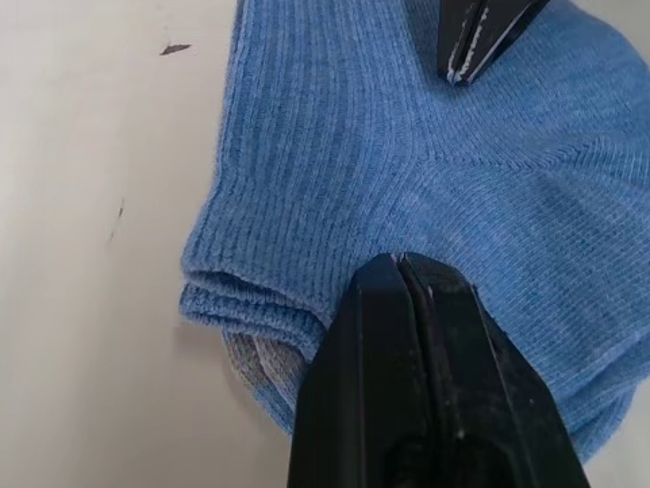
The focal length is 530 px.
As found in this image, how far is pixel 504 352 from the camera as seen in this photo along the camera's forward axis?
6.7cm

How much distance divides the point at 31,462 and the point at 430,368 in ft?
0.260

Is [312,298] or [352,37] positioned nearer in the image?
[312,298]

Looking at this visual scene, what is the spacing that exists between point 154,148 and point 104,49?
1.23 inches

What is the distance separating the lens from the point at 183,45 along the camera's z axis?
13.5 cm

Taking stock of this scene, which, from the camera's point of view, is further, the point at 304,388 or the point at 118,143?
the point at 118,143

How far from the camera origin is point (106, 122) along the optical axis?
4.94 inches

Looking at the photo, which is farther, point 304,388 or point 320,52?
point 320,52

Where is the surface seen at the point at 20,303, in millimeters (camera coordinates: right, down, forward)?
(-61, 12, 110)

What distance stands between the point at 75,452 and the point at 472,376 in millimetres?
77

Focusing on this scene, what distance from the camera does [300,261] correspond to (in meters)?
0.093

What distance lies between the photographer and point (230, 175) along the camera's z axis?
100 millimetres

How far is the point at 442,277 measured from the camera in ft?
0.265

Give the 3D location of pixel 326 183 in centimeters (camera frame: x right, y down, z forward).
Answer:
(0.0, -1.2, 10.2)

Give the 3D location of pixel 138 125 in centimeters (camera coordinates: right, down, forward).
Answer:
(-4.4, -2.8, 12.6)

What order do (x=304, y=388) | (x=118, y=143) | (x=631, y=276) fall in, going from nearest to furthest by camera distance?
(x=304, y=388) → (x=631, y=276) → (x=118, y=143)

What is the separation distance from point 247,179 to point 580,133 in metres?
0.069

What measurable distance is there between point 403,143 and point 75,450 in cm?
8.5

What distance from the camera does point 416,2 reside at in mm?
124

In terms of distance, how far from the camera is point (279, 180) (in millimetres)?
101

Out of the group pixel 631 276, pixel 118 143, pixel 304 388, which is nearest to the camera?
pixel 304 388

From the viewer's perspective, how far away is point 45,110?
126 millimetres

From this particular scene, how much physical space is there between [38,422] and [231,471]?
3.7 centimetres
